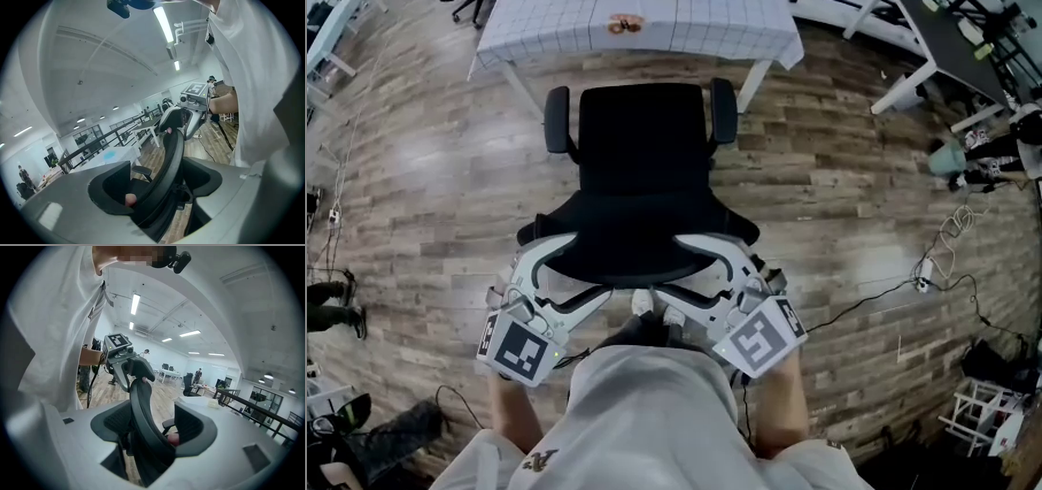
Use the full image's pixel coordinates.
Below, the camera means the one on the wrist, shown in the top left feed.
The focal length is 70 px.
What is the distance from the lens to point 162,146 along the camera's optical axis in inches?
81.14

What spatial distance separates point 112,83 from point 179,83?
408.4cm

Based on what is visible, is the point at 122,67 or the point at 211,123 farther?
the point at 122,67

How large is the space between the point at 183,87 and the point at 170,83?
930 mm

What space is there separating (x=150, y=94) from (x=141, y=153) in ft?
13.811

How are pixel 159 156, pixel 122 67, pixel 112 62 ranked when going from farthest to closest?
pixel 122 67
pixel 112 62
pixel 159 156

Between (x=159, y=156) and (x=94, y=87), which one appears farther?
(x=94, y=87)

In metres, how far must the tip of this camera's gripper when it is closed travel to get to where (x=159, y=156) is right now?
1.749

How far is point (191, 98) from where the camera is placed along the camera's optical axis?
21.3 centimetres

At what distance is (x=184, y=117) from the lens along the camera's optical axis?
237mm

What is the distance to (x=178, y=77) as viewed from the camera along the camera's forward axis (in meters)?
4.126

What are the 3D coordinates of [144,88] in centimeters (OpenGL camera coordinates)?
(-64.7, 253.7, -494.0)

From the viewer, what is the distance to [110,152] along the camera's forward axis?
1.068 meters

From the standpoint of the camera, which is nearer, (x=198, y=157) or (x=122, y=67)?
(x=198, y=157)

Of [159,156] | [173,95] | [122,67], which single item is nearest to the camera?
[159,156]

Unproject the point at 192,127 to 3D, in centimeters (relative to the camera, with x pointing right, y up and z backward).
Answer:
(9.3, -0.9, -16.3)

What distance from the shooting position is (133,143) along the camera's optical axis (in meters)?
2.309

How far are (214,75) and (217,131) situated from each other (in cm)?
284.1

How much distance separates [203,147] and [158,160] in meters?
1.042

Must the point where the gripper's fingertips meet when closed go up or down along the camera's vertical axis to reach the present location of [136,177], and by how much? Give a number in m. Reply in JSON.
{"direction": "down", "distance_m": 1.074}

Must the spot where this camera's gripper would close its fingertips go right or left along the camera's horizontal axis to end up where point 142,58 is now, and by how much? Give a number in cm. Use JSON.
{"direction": "left", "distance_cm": 43.0}

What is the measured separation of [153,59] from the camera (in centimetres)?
262.5

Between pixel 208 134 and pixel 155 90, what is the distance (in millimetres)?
4325

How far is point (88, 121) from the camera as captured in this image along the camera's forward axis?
4.610m

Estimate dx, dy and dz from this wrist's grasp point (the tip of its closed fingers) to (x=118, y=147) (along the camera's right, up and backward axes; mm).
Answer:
(-607, -378, -1035)

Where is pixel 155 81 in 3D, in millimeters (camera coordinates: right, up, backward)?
(112, 2892, -4626)

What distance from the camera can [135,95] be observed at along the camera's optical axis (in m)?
5.230
